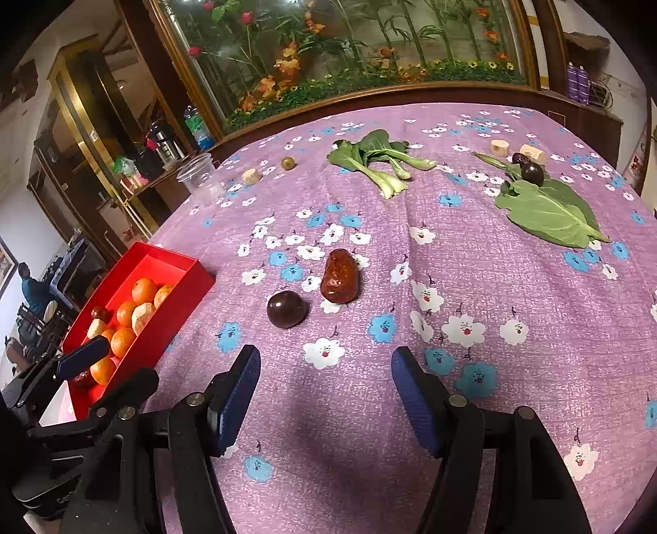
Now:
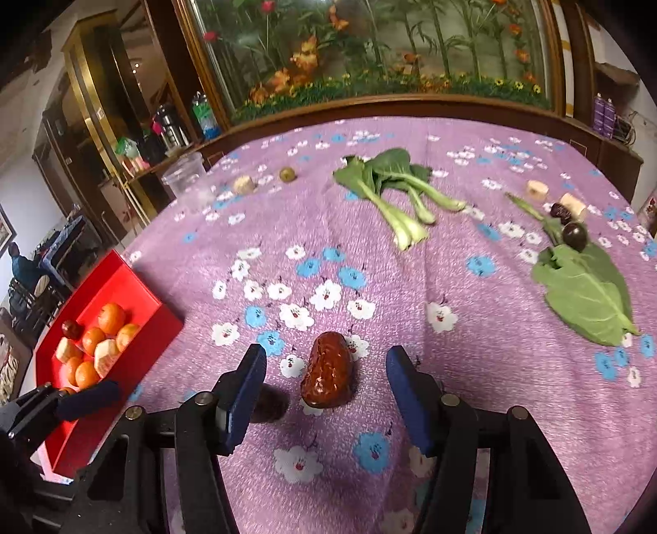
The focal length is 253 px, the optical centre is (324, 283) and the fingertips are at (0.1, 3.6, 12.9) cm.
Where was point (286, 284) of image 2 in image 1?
[299, 234]
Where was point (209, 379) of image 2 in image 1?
[243, 310]
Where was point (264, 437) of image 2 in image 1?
[293, 338]
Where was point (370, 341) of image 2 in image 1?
[369, 257]
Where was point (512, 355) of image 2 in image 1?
[484, 254]
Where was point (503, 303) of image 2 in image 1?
[471, 222]
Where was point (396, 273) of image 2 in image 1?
[383, 211]
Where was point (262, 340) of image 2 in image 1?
[285, 272]
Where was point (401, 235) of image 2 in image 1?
[386, 189]
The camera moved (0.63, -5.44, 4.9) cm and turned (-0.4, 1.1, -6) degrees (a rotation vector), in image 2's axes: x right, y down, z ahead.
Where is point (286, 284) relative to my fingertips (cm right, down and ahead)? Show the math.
In image 1: (299, 234)
Lens distortion: small
With the camera's turn undone = (299, 234) rotated by (0.4, -1.1, 6) degrees = (299, 229)
Shift in y = 229 - 284 = -55 px
Pixels from centre = 229 - 283 = -54 px
Depth = (focal length × move down - pixels from centre × move ahead) / shift = (253 × (-5.44) - (-54) × 4.9) / (-55) = (-1376.32 - (-264.6)) / (-55) = -1111.72 / (-55) = 20.2 cm
Right of the camera = (x - centre x) × depth / focal length = (286 - 324) × 20.2 / 253 = -3.0 cm
Down from the camera = (y - centre y) × depth / focal length = (284 - 283) × 20.2 / 253 = 0.1 cm
From the fingertips = (right, down, depth) - fingertips = (-3.0, 0.1, 20.2) - (0.1, 3.6, 12.9) = (-3.1, -3.5, 7.3) cm
Between the fingers? no
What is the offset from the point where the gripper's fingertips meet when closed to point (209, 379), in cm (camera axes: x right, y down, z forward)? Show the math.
In image 1: (243, 310)
Lens distortion: too large to triangulate
Estimated depth ≈ 15.7 cm
Right of the camera ≈ -8.2 cm
Down from the camera ≈ 6.9 cm
From the fingertips = (right, down, depth) - fingertips = (-8.2, 6.9, 15.7) - (0.1, 3.6, 12.9) = (-8.3, 3.3, 2.8) cm
Between the fingers? no
